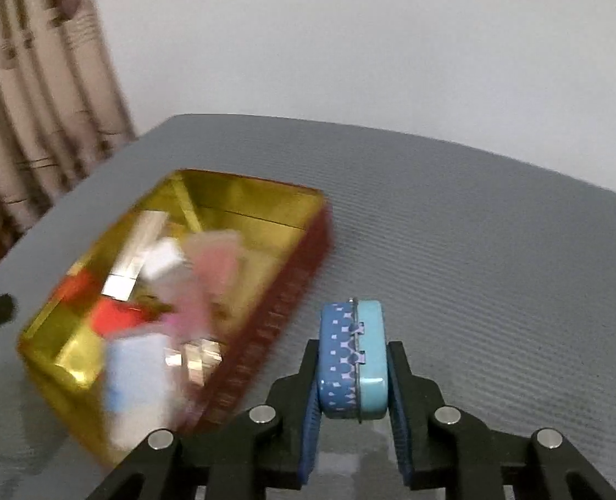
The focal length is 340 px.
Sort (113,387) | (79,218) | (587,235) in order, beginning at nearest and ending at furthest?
(113,387)
(587,235)
(79,218)

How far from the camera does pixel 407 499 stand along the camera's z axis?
5.82 inches

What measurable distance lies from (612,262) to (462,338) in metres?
0.194

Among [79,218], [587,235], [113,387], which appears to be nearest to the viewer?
[113,387]

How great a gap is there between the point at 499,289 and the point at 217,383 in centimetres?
22.1

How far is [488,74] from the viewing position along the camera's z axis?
0.310m

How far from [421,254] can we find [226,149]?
12.87 inches

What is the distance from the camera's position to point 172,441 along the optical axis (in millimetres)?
68

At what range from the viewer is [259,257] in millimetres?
296

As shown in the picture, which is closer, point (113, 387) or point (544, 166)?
point (113, 387)

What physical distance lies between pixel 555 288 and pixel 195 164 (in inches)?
18.11

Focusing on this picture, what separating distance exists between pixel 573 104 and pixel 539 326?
0.281 metres

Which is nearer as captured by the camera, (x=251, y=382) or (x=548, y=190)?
(x=251, y=382)

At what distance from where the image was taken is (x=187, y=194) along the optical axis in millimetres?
345

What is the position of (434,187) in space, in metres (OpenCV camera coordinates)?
(0.135, -0.068, 0.331)

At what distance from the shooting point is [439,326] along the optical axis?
223mm

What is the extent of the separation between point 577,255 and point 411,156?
22.8cm

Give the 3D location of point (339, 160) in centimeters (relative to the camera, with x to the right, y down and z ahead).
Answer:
(3.8, -11.0, 39.1)

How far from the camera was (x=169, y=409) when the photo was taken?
0.167m

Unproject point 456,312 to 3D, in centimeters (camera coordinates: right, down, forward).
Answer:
(11.2, 4.8, 22.8)

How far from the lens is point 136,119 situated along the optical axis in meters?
0.719

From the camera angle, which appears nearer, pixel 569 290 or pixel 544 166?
pixel 569 290

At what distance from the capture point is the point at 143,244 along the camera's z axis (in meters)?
0.262
